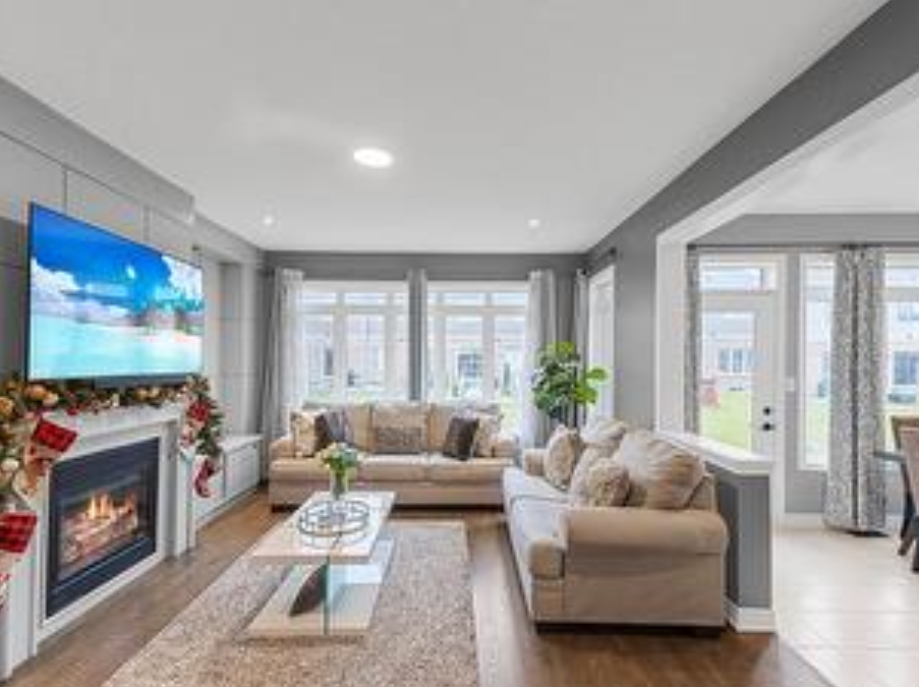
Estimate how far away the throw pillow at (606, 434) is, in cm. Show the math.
Edge pixels: (580, 434), (624, 434)
True size ≈ 32.9 cm
Size in the image = 624 − 580 = 44 px
Focal length ≈ 590 px
Distance = focal length × true size / size in the image = 590 × 32.9 / 44 = 441.2 cm
